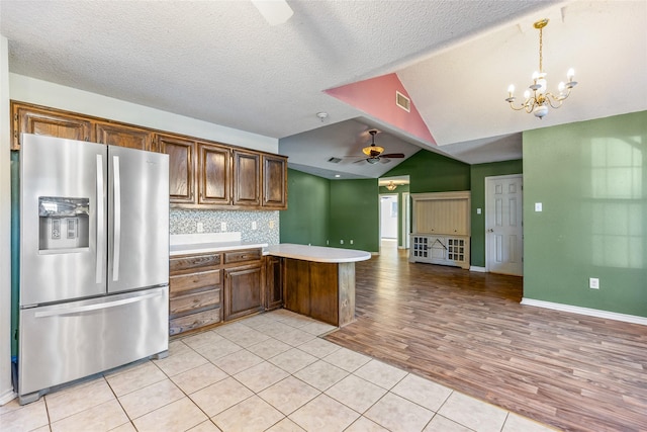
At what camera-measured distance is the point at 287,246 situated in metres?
3.99

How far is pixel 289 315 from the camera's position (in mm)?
3549

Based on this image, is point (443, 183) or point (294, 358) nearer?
point (294, 358)

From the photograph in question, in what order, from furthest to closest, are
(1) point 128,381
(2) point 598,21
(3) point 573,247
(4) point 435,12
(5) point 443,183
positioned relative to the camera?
(5) point 443,183 > (3) point 573,247 > (2) point 598,21 > (1) point 128,381 > (4) point 435,12

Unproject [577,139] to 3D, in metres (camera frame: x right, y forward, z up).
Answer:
(3.28, 3.72, 0.99)

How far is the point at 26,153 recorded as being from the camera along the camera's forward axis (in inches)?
74.3

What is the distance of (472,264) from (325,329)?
193 inches

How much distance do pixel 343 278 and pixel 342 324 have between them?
51 cm

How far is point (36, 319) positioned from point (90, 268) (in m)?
0.41

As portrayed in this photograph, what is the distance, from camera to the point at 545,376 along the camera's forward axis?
2.21 metres

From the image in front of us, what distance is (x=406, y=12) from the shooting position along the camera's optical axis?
1688 millimetres

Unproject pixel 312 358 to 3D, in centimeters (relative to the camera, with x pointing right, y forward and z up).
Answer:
(-9, 248, -123)

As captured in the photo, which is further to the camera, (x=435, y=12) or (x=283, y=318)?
(x=283, y=318)

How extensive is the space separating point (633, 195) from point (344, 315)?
145 inches

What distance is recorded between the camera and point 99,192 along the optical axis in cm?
215

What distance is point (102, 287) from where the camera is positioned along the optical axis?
217 centimetres

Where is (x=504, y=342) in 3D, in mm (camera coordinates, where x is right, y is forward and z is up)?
(1767, 2805, -1231)

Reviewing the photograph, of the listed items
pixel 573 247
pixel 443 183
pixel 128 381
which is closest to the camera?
pixel 128 381

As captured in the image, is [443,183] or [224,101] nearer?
[224,101]

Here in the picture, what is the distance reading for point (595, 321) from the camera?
3.40 meters

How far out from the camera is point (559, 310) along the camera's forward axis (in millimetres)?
3803

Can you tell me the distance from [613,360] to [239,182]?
13.2ft

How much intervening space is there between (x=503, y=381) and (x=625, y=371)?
42.2 inches
